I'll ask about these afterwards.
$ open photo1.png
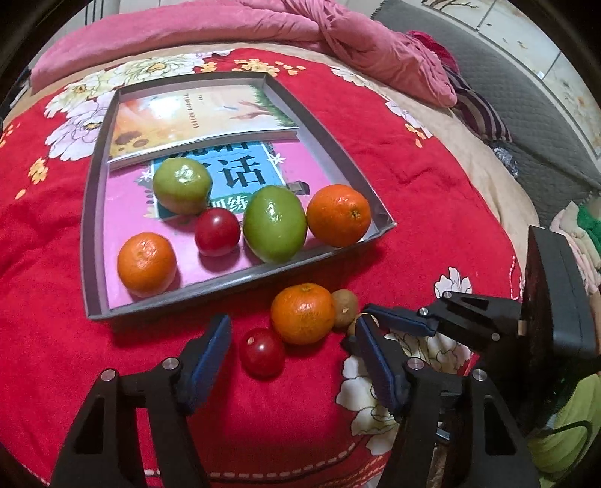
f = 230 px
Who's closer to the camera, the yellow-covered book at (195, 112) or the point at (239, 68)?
the yellow-covered book at (195, 112)
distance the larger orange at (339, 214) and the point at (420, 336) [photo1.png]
~11.0 centimetres
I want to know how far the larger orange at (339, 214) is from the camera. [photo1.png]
~13.0 centimetres
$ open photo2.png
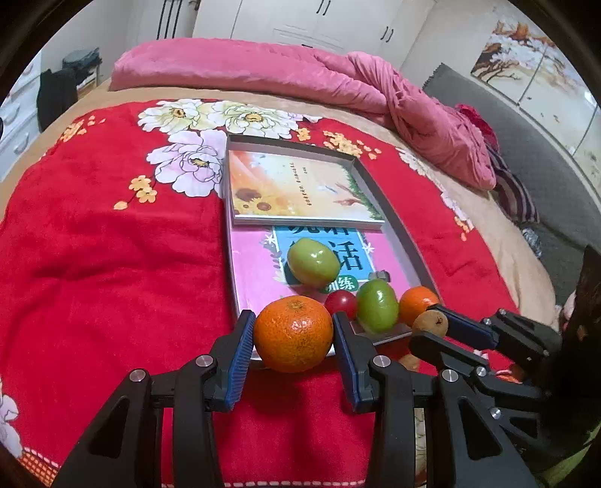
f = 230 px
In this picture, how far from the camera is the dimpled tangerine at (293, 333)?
~9.9 centimetres
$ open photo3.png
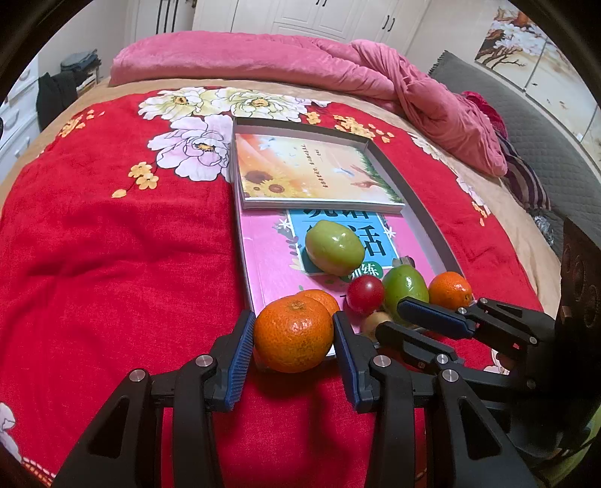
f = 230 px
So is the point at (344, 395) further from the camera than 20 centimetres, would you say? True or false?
false
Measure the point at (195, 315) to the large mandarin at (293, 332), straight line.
~8.6 centimetres
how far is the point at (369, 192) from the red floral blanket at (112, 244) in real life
~28.6 centimetres
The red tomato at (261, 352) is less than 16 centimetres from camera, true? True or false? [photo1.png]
true
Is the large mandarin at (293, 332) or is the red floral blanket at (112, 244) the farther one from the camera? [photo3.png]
the red floral blanket
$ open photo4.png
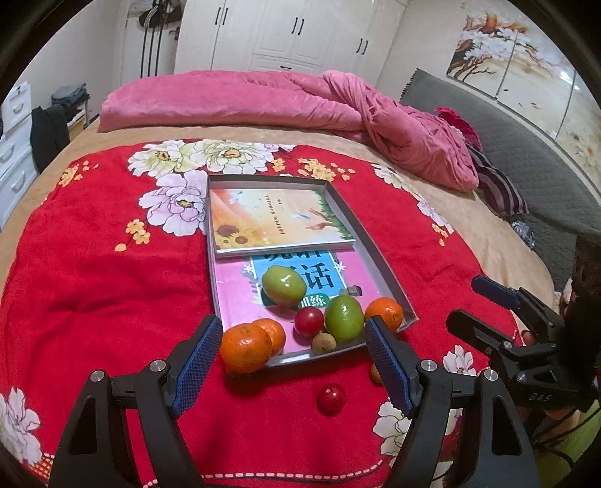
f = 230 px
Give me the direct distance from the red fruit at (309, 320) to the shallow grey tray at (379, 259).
~15.5 centimetres
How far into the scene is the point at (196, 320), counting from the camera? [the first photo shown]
~13.2 centimetres
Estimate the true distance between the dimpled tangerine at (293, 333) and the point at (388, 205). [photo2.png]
~28.0 centimetres
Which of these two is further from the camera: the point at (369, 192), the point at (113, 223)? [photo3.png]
the point at (369, 192)
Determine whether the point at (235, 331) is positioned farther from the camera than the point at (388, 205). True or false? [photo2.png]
false
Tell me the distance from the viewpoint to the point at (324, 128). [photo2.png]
~45.0 centimetres
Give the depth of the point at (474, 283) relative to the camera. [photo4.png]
~18.2 centimetres
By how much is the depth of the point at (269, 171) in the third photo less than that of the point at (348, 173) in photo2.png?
12.3 centimetres
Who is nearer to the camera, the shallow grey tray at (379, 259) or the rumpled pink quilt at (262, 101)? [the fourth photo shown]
the shallow grey tray
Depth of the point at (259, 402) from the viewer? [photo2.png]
~14.8 centimetres
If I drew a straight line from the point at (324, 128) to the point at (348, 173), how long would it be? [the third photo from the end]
~16.6 centimetres
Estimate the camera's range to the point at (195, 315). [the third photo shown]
~15.0 centimetres
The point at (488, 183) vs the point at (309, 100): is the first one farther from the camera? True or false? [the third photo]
true
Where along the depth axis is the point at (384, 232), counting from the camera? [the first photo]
~17.0 centimetres
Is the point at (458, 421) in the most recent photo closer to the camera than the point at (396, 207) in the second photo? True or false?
true
